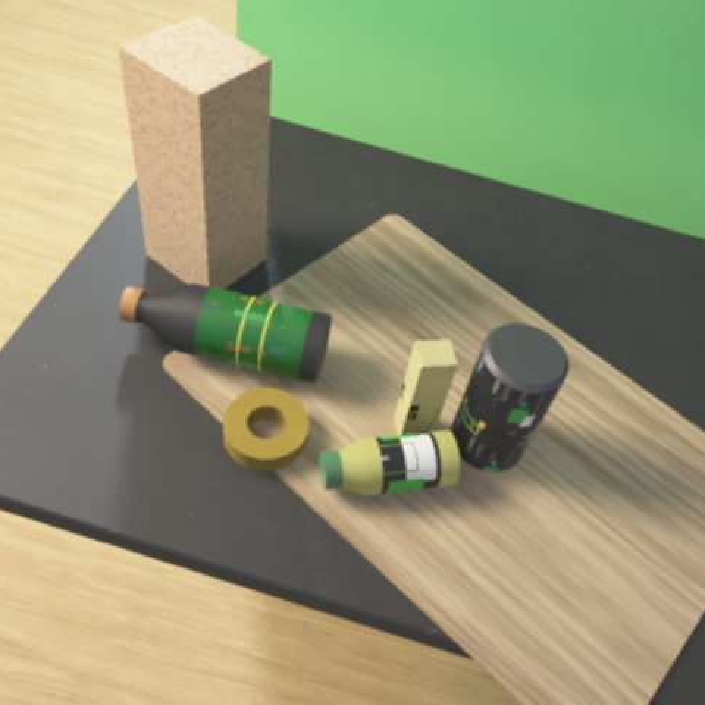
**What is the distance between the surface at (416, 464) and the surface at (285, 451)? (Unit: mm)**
104 millimetres

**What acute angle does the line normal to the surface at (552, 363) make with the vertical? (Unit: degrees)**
0°

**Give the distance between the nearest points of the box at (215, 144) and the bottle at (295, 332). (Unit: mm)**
23 millimetres

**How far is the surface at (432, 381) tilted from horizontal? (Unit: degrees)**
90°

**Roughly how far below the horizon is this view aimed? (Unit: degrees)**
51°

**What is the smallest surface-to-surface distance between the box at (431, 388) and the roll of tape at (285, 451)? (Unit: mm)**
76 millimetres

